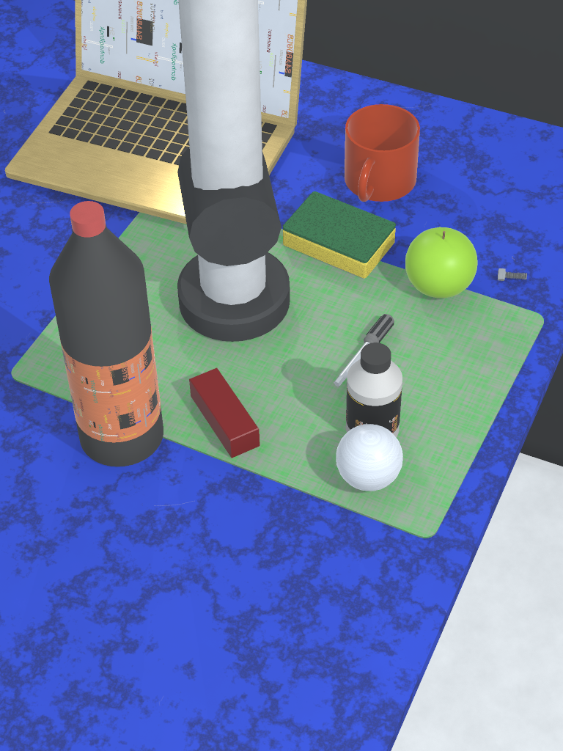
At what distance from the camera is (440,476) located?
1.494 metres

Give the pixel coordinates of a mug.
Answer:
(381, 166)

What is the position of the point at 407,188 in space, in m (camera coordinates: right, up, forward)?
(0.151, 0.225, 1.769)

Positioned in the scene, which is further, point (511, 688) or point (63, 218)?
point (511, 688)

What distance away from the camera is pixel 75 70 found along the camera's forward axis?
194.7 centimetres

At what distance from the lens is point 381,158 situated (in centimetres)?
171.8

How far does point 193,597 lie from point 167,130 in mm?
675

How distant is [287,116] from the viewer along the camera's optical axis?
1.838 m

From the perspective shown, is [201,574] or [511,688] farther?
[511,688]

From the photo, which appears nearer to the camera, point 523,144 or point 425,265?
point 425,265

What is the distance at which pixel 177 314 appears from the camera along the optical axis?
1649 millimetres

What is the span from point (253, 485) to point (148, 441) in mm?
116

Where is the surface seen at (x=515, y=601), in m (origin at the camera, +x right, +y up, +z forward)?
(0.365, -0.351, 2.299)

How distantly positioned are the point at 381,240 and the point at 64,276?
46.8 centimetres

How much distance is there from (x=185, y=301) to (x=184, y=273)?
4.1 cm

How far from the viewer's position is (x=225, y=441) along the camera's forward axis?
1.510 m

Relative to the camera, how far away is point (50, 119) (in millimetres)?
1859

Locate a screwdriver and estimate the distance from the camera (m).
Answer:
(369,337), 1.599 m

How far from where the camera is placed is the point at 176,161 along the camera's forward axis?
5.905ft
